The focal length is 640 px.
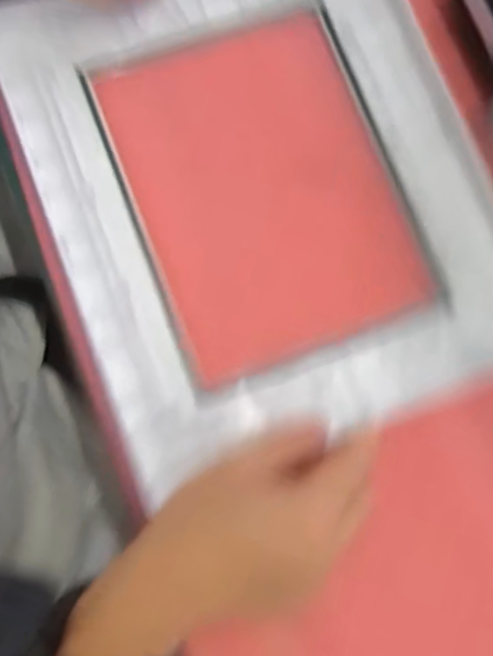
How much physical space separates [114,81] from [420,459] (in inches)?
11.42

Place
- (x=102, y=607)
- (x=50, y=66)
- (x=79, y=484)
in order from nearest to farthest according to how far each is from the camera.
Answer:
(x=102, y=607) < (x=50, y=66) < (x=79, y=484)

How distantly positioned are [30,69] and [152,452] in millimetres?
231

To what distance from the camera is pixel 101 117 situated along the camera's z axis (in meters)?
0.373

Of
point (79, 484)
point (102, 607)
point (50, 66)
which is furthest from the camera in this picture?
point (79, 484)

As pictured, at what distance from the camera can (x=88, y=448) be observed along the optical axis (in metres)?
0.539

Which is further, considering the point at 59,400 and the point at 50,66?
the point at 59,400

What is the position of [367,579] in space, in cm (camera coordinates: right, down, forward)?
(7.1, 14.7, 38.4)

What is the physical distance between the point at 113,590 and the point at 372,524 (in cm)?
16.7

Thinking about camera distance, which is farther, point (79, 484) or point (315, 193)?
point (79, 484)

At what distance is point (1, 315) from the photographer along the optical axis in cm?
51.7

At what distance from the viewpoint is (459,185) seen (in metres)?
0.382

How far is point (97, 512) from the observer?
53.0 centimetres

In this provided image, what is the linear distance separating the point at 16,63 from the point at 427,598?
0.390 meters

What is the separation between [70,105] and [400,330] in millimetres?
234

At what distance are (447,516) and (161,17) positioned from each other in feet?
1.128

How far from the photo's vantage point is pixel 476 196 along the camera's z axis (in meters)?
0.379

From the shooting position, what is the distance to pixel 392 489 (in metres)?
0.389

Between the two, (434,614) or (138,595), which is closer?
(138,595)

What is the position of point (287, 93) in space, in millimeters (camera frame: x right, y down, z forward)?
(25, -145, 390)

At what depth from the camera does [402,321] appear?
375 millimetres

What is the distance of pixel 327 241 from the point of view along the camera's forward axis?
38.5cm

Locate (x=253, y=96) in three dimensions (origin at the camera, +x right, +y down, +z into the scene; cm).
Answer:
(0.4, -14.2, 38.6)
